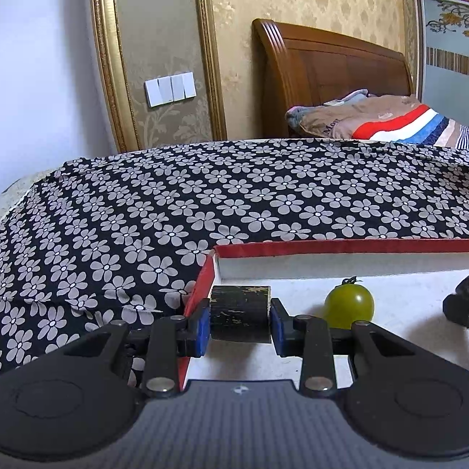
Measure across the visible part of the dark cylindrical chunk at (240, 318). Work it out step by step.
True size ~ 3.1 cm
Opposite edges: (240, 285), (240, 342)
Apparent size = 342 - 285 = 57 px
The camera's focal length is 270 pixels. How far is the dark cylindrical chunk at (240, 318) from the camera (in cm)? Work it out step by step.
Distance = focal length * true size / apparent size = 270 * 3.1 / 57 = 14.7 cm
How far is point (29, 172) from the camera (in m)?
0.638
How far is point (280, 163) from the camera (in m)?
0.396
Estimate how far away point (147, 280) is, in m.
0.224
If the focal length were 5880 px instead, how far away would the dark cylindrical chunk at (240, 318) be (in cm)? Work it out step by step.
Distance = focal length * true size / apparent size = 5880 * 3.1 / 57 = 319.8 cm
